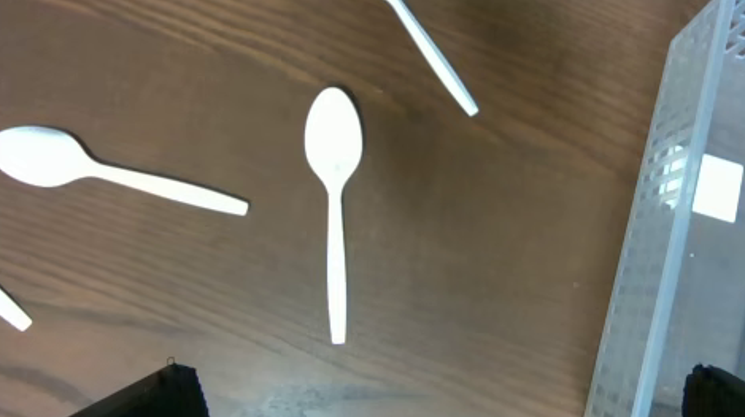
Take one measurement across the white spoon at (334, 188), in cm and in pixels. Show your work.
Physical size: about 17.1 cm
Endpoints: (334, 87), (334, 343)
Size in pixels = 343 - 87 = 256 px
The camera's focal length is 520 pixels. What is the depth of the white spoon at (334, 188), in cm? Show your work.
Distance = focal length * physical size / size in pixels = 520 * 17.1 / 256 = 34.7 cm
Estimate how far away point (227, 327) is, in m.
0.331
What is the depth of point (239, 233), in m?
0.339
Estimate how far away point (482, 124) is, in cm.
36.9
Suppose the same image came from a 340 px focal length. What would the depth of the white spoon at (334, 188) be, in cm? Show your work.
Distance = focal length * physical size / size in pixels = 340 * 17.1 / 256 = 22.7 cm
